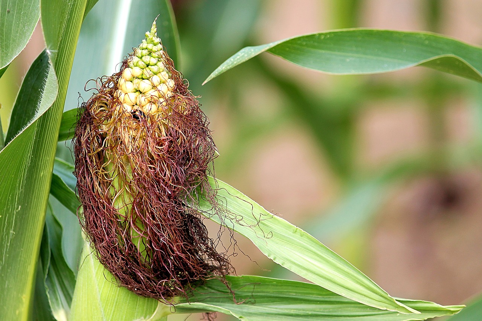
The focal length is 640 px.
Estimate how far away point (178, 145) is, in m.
0.347
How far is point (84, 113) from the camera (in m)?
0.354
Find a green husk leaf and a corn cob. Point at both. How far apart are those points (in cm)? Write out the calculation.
Green husk leaf: at (295, 302), depth: about 37.4 cm
Corn cob: at (147, 177), depth: about 34.1 cm
Difference across the image: about 11.1 cm
Depth difference = 37.4 - 34.1 = 3.3 cm
Straight-line distance = sqrt(difference across the image^2 + depth difference^2) = sqrt(11.1^2 + 3.3^2) = 11.6 cm
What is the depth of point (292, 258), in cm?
33.7
